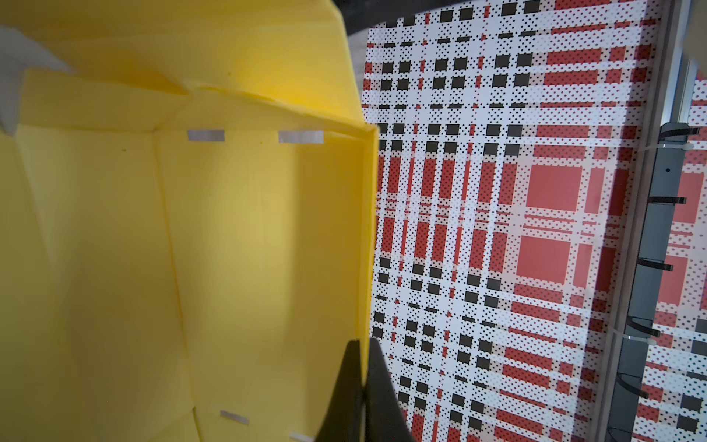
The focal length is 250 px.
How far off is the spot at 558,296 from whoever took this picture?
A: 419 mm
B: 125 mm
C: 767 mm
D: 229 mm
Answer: A
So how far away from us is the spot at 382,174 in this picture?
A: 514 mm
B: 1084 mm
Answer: A
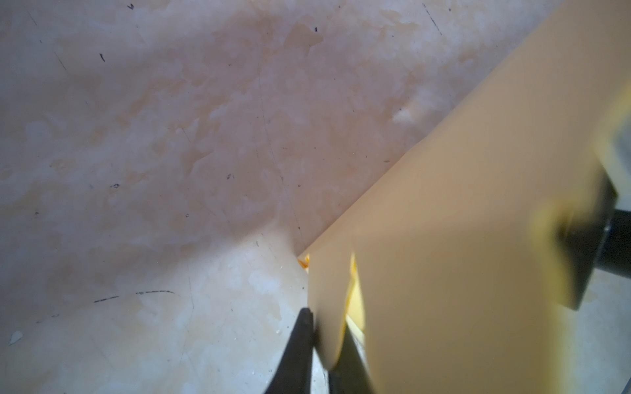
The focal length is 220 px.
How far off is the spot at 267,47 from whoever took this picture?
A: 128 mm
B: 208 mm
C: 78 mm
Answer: B
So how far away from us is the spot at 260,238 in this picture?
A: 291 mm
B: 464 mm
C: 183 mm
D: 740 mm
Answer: C
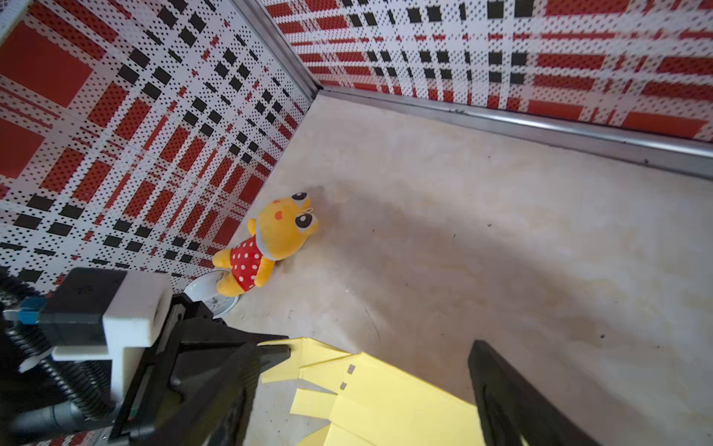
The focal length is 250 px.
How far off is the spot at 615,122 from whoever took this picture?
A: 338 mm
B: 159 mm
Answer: A
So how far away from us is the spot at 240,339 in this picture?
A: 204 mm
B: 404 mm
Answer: A
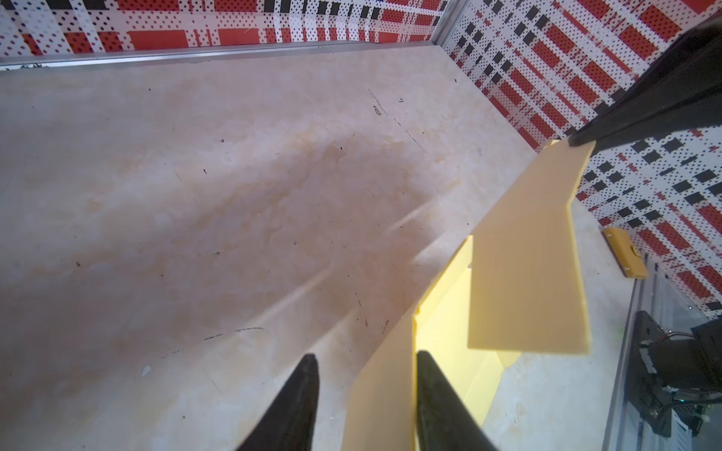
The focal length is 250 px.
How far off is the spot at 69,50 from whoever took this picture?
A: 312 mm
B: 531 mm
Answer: A
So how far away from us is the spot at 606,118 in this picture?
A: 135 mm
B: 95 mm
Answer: A
